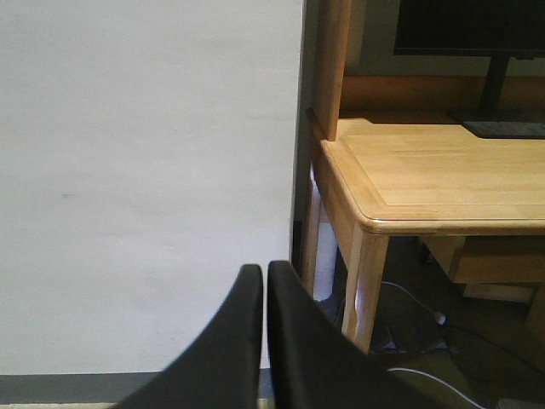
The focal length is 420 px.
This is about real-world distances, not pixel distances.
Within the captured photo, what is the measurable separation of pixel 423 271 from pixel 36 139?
1.401 metres

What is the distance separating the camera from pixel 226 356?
0.240ft

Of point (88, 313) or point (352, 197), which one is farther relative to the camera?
point (88, 313)

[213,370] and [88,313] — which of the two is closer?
[213,370]

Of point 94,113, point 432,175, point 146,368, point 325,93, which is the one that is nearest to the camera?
point 432,175

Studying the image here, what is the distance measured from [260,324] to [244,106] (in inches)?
27.80

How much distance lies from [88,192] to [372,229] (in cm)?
55.7

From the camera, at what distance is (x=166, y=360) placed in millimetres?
1038

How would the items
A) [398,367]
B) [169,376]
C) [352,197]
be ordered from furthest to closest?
[398,367] → [352,197] → [169,376]

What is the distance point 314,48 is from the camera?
2.943 feet

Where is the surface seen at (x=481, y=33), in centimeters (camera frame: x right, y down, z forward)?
(41.3, -29.1, 80.4)

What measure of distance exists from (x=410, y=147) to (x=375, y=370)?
0.771m

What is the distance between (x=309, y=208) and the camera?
1.013 metres

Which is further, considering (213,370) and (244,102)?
(244,102)

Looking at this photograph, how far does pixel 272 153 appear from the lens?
2.672 feet

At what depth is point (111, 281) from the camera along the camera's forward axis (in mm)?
927

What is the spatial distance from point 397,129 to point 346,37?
0.823 feet

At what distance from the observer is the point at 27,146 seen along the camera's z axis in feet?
2.568

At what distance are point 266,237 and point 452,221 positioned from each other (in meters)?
0.420

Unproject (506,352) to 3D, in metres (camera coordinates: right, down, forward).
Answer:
(0.738, 0.501, 1.292)

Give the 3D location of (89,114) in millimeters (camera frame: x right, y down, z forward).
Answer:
(-311, -131, 762)

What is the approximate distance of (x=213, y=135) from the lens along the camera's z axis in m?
0.793

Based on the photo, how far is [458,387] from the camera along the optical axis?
1.183m
